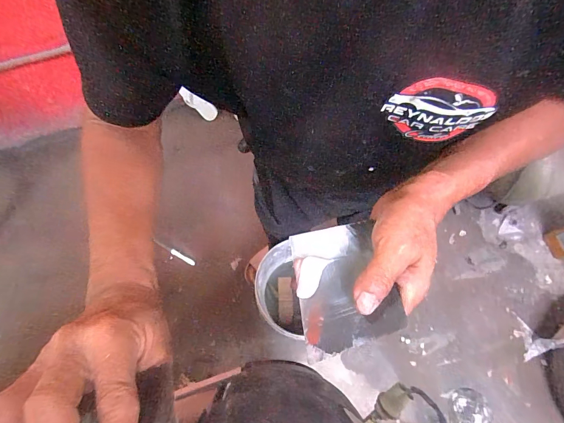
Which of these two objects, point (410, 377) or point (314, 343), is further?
point (410, 377)

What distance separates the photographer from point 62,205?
5.859 ft

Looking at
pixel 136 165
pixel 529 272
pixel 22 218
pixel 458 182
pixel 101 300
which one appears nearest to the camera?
pixel 101 300

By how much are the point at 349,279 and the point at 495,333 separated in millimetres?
1258

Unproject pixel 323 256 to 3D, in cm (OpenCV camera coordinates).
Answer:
(4.1, 4.4, 33.1)

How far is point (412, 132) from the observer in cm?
29.8

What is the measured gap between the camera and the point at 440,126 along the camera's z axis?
281 millimetres

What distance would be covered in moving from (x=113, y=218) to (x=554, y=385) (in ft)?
4.926

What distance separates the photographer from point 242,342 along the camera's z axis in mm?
1221

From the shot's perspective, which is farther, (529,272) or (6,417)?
(529,272)

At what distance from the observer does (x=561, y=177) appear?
1143mm

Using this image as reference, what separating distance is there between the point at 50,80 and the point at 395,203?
1.611 meters

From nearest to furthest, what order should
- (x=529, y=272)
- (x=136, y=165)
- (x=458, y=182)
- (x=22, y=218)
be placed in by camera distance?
(x=458, y=182)
(x=136, y=165)
(x=529, y=272)
(x=22, y=218)

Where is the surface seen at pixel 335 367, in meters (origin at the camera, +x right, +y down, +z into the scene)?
(0.186, 0.548, 1.191)

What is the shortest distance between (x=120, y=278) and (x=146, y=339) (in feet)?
0.240

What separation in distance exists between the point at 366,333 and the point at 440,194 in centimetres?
13.4

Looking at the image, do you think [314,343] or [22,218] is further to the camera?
[22,218]

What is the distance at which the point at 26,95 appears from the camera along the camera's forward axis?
4.363 feet

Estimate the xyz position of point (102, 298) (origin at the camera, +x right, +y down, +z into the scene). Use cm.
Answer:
(-14.2, 6.9, 26.9)

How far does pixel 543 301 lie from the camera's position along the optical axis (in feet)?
4.224

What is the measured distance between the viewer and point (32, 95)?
4.415ft

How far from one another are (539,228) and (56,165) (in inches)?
89.11

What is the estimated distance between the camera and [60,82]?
56.54 inches
